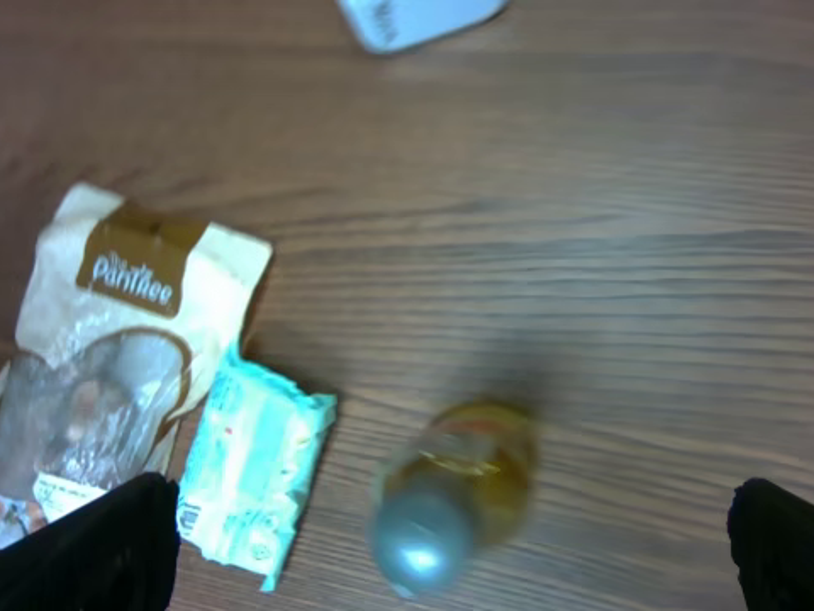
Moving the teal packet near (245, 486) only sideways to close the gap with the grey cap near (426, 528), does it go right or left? Right
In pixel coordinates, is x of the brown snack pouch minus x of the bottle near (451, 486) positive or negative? Negative
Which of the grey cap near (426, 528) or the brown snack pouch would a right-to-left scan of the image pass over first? The grey cap
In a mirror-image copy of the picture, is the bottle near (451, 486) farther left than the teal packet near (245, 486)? Yes
